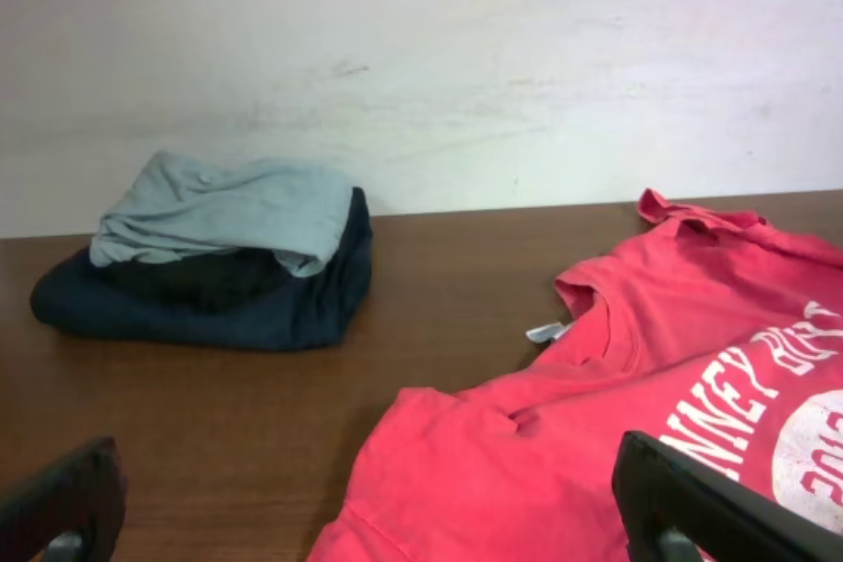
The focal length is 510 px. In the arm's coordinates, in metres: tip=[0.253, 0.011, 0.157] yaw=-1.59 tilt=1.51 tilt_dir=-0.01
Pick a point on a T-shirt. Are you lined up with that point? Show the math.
T-shirt: pixel (709, 356)
Going straight down, the gripper lands: below the image
Error right in the image: about 0.217 m
Error up in the image: about 0.204 m
Image right, in the arm's axes = (cos(yaw), sin(yaw)) = (cos(-1.59), sin(-1.59)) = (-0.019, -1.000)
Image up, in the arm's axes = (-sin(yaw), cos(yaw)) = (1.000, -0.019)
Move = error right * image right + error up * image up = 0.217 * (-0.019, -1.000) + 0.204 * (1.000, -0.019) = (0.200, -0.221) m
New position = tip + move = (0.253, 0.011) + (0.200, -0.221) = (0.453, -0.210) m
Distance to move = sqrt(0.200^2 + (-0.221)^2) = 0.298 m
Lined up (within 0.02 m)? 0.298 >= 0.02, so no
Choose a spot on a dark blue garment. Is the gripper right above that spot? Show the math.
Dark blue garment: pixel (297, 319)
Going straight down, the gripper lands: below the image
Error right in the image: about -0.069 m
Error up in the image: about 0.264 m
Image right, in the arm's axes = (cos(yaw), sin(yaw)) = (cos(-1.59), sin(-1.59)) = (-0.019, -1.000)
Image up, in the arm's axes = (-sin(yaw), cos(yaw)) = (1.000, -0.019)
Move = error right * image right + error up * image up = -0.069 * (-0.019, -1.000) + 0.264 * (1.000, -0.019) = (0.265, 0.064) m
New position = tip + move = (0.253, 0.011) + (0.265, 0.064) = (0.518, 0.075) m
Distance to move = sqrt(0.265^2 + 0.064^2) = 0.273 m
Lined up (within 0.02 m)? 0.273 >= 0.02, so no
